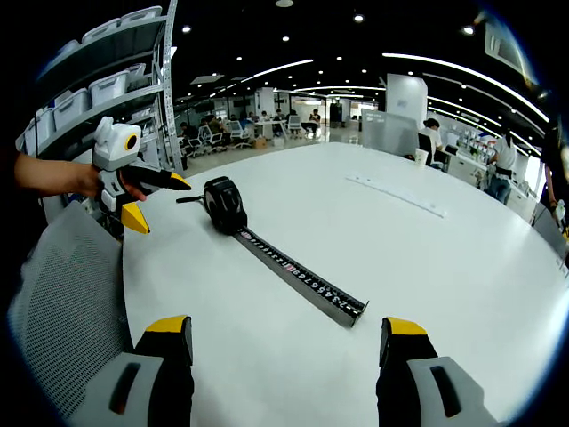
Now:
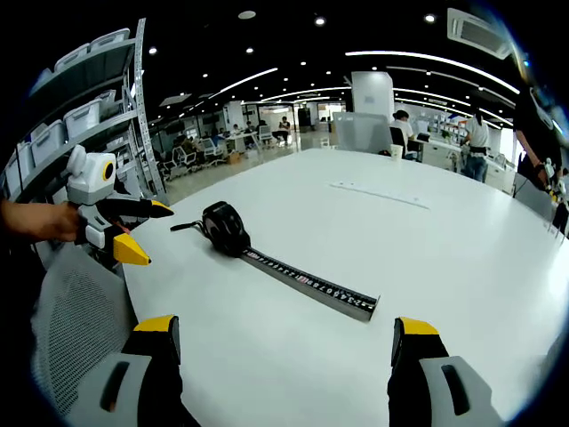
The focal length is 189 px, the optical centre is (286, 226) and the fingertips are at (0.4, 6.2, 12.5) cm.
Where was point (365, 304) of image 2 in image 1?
[350, 307]
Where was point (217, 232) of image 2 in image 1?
[214, 207]
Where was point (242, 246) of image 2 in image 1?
[237, 225]
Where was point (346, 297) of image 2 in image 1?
[331, 295]
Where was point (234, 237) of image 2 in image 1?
[230, 214]
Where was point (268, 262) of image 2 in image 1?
[259, 245]
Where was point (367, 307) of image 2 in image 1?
[352, 311]
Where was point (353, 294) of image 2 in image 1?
[339, 294]
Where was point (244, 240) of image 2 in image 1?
[240, 219]
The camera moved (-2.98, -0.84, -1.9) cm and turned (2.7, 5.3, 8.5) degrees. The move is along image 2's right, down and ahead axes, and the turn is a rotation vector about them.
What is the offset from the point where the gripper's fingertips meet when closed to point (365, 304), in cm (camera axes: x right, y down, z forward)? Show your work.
Match in image 1: (350, 307)
Lens distortion: too large to triangulate
Depth by eye ≈ 19.1 cm
Right of the camera ≈ 9.0 cm
Down from the camera ≈ 9.0 cm
Offset = (right, down, depth) − fingertips = (9.0, 9.0, 19.1) − (0.4, 6.2, 12.5) = (8.6, 2.8, 6.6) cm
Would the fingertips close on that exact spot? no
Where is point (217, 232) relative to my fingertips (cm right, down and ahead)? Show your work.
Match in image 1: (214, 207)
Lens distortion: small
With the camera's turn undone = (214, 207) rotated by (-2.7, -5.3, -8.5) degrees = (192, 228)
Parallax in x = 192 − 217 = -25 px
Pixels from centre = 192 − 286 = -94 px
Depth = (focal length × move right − pixels from centre × move ahead) ÷ parallax = (189 × (-2.98) − (-94) × (-1.9)) ÷ (-25) = (-563.22 − 178.6) ÷ (-25) = -741.82 ÷ (-25) = 29.7 cm
Right of the camera ≈ -11.5 cm
Down from the camera ≈ 1.1 cm
Offset = (right, down, depth) − fingertips = (-11.5, 1.1, 29.7) − (0.4, 6.2, 12.5) = (-11.9, -5.1, 17.2) cm
Would the fingertips close on that exact spot? no
